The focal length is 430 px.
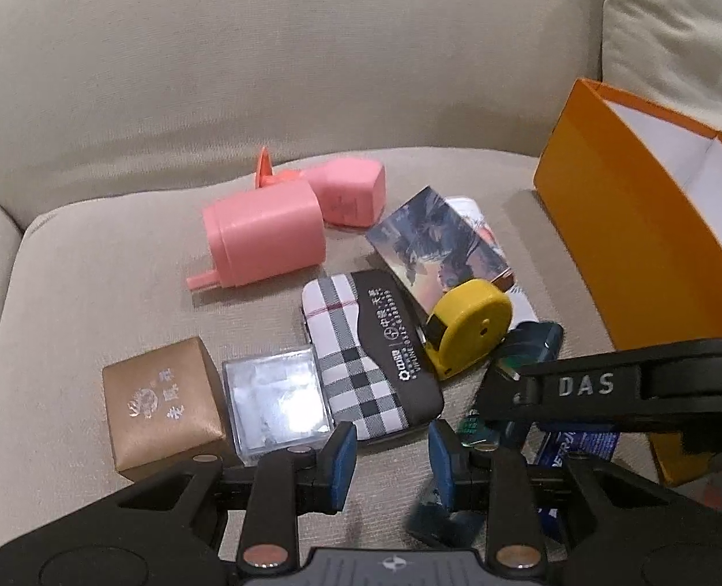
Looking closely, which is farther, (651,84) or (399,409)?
(651,84)

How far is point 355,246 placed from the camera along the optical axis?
0.306m

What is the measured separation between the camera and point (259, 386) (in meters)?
0.185

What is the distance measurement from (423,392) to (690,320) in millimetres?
162

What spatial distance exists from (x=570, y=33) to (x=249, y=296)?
46.3 cm

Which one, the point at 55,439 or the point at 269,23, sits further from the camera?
the point at 269,23

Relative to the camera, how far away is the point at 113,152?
355 millimetres

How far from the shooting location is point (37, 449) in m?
0.201

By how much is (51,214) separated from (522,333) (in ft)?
1.415

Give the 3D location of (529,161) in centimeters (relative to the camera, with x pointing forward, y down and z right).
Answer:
(41.7, -14.1, 17.4)

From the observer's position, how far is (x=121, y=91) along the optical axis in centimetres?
32.9

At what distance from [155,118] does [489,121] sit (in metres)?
0.349

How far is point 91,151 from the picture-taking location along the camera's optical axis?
34.6 cm

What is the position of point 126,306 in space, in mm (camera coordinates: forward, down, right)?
(277, 7, -168)

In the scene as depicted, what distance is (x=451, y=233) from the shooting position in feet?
0.840

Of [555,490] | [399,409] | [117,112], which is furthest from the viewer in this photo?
[117,112]

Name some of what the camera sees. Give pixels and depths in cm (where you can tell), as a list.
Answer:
- plaid case [365, 363]: 21.6 cm
- sofa seat [104, 290]: 28.6 cm
- clear plastic box [277, 399]

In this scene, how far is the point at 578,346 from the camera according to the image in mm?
264
